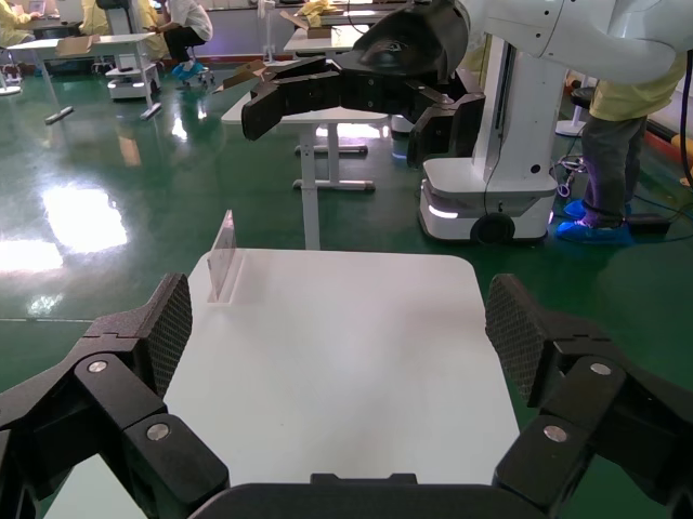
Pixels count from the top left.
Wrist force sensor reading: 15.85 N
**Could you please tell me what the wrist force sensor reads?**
The wrist force sensor reads 15.85 N.

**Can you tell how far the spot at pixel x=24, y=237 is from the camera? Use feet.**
8.2 feet

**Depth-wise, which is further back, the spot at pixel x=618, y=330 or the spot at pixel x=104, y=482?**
the spot at pixel x=618, y=330

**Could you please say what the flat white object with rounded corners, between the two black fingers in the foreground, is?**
A white tabletop

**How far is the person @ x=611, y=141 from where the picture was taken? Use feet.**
7.1 feet

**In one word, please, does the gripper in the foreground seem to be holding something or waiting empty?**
Waiting

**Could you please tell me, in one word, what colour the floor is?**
Green

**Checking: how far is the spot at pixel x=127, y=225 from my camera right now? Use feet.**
8.7 feet

